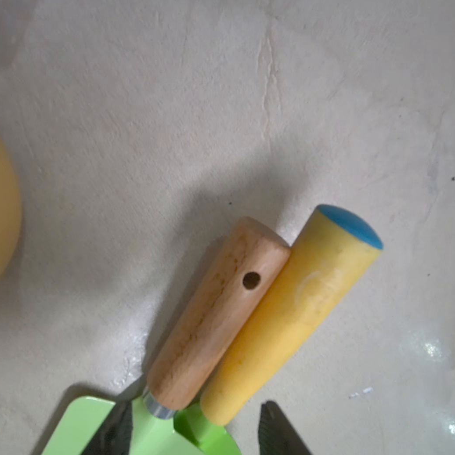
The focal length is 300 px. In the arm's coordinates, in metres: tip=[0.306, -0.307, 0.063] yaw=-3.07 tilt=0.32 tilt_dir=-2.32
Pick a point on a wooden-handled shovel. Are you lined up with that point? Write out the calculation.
Wooden-handled shovel: at (216, 307)
Where the gripper would land: (193, 376)
Error right in the picture ≈ 0.008 m
Error up in the picture ≈ 0.027 m
Picture right, in the arm's axes = (cos(yaw), sin(yaw)) = (cos(-3.07), sin(-3.07)) = (-0.997, -0.072)
Picture up, in the arm's axes = (-sin(yaw), cos(yaw)) = (0.072, -0.997)
Move = error right × picture right + error up × picture up = 0.008 × (-0.997, -0.072) + 0.027 × (0.072, -0.997) = (-0.006, -0.027) m
Target = tip + move = (0.306, -0.307) + (-0.006, -0.027) = (0.300, -0.334) m
Distance to move = √((-0.006)² + (-0.027)²) = 0.028 m
Lined up (within 0.02 m)? 0.028 ≥ 0.02, so no
